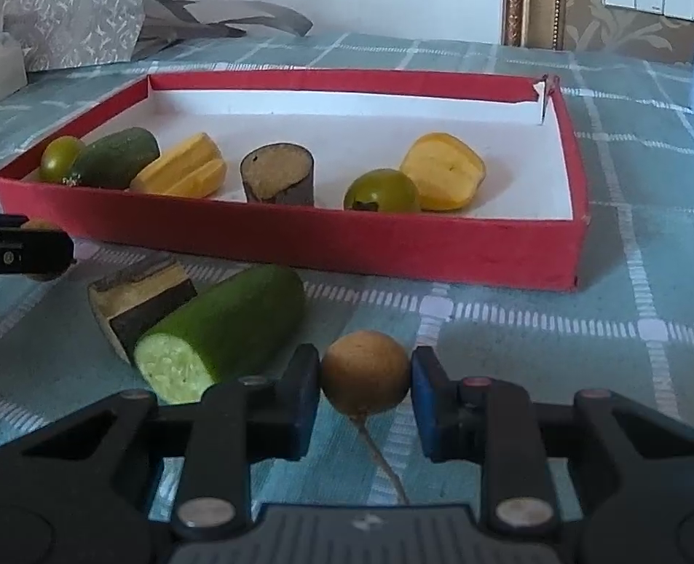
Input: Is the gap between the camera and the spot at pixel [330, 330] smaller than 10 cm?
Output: No
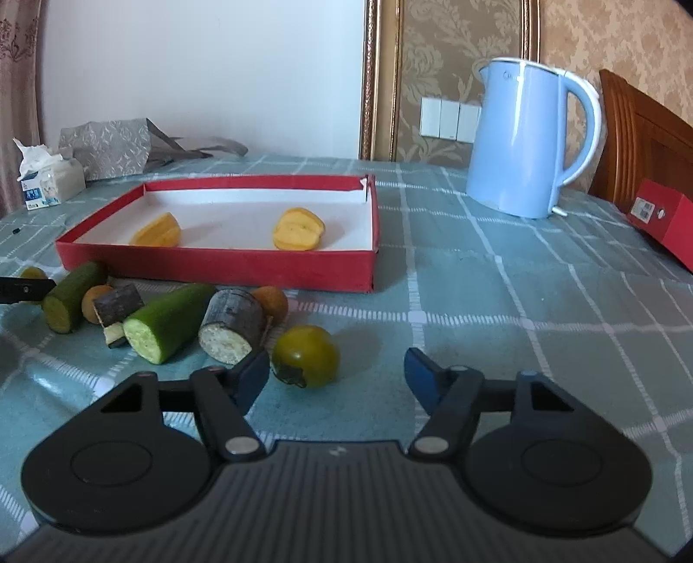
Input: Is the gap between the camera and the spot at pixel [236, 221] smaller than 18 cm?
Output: No
